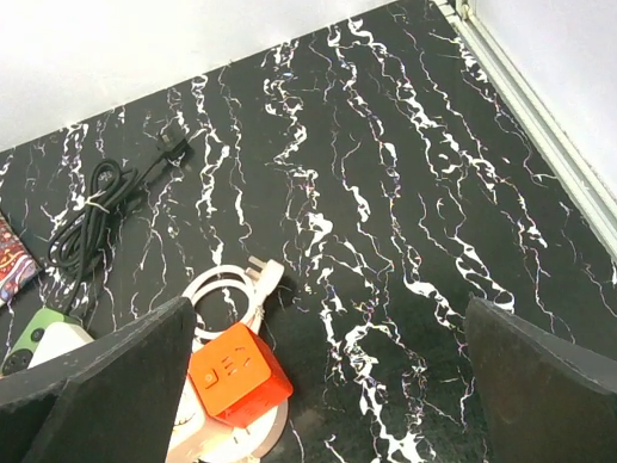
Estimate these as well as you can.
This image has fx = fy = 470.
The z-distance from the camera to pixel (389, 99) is 24 inches.
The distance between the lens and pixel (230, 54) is 29 inches.
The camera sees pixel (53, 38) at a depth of 26 inches.
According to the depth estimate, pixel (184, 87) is 29 inches from the camera.
